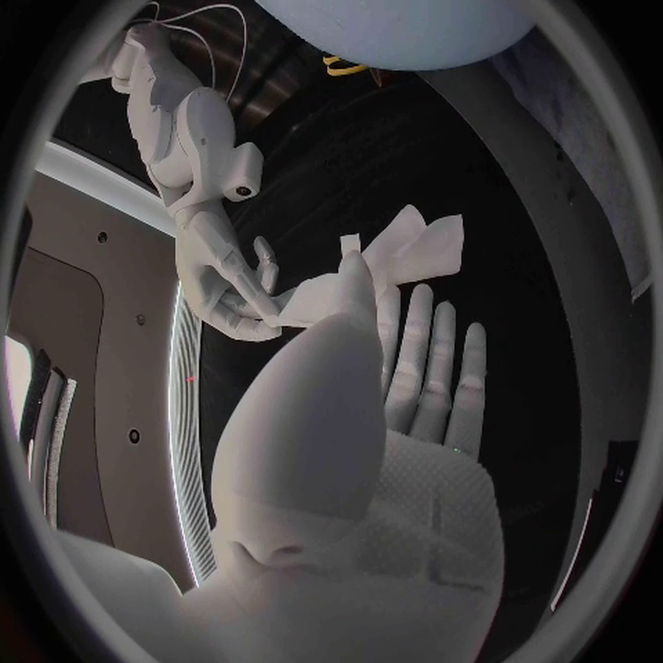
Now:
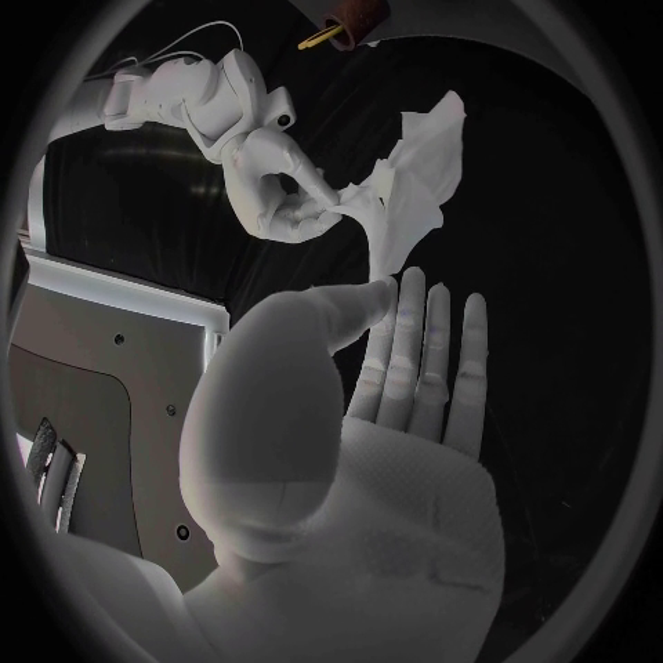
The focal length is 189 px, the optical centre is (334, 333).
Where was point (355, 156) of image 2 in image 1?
[367, 158]
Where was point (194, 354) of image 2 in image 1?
[171, 268]
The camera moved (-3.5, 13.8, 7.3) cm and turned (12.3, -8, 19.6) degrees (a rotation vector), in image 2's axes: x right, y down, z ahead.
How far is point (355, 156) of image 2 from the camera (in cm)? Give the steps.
In image 1: (367, 158)
Lens distortion: too large to triangulate
Estimated depth ≈ 63.4 cm
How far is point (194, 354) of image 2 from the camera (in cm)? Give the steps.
In image 1: (171, 268)
Lens distortion: too large to triangulate
Estimated depth ≈ 116.5 cm
